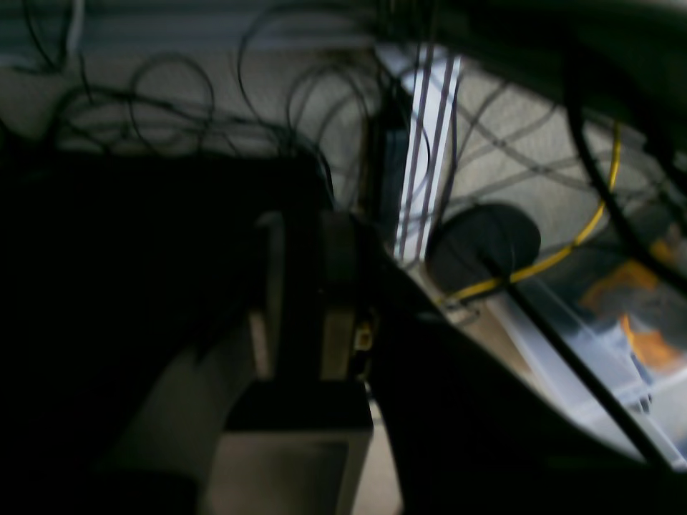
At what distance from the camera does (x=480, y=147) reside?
66.8cm

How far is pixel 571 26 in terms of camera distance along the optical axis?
24.5cm

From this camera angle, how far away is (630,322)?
750 millimetres

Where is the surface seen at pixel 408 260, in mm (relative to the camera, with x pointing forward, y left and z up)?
(749, -121, -5)

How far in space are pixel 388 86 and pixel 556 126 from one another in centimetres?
30.7

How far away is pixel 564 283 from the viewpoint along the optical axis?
866 mm

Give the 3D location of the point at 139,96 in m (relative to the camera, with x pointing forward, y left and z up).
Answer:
(0.540, 0.296, 0.233)

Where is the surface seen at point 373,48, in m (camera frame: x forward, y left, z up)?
(0.537, -0.039, 0.284)

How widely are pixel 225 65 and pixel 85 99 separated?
0.211 m

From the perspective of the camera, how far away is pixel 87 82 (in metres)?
0.520

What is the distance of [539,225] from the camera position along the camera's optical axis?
2.548ft

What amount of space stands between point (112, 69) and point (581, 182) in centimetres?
78.7

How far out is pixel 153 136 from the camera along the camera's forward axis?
572 millimetres

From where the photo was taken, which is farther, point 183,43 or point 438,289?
point 438,289

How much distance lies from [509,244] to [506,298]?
133 millimetres

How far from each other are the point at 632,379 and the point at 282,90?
0.743 metres

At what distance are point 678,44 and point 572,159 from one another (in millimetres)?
570

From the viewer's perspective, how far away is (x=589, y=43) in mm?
234

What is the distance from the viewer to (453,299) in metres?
0.816

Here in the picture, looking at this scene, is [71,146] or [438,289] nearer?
[71,146]

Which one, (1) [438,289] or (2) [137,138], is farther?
(1) [438,289]
